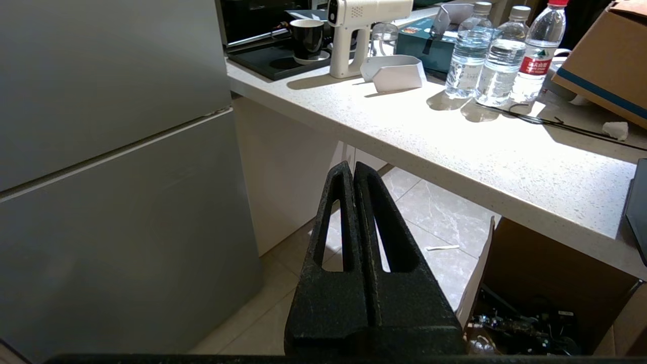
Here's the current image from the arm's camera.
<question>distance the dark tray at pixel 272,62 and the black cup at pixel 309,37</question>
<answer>about 4.5 inches</answer>
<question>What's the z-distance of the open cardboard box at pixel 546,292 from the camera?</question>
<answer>about 43.5 inches</answer>
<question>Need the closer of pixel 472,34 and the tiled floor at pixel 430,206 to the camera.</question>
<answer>pixel 472,34</answer>
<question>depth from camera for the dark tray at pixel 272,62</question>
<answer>about 33.8 inches</answer>
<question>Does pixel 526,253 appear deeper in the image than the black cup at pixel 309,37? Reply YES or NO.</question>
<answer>YES</answer>
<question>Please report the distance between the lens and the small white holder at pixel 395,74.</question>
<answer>about 28.3 inches</answer>
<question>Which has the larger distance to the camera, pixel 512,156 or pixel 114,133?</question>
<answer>pixel 114,133</answer>
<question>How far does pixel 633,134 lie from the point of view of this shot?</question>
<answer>about 23.0 inches</answer>
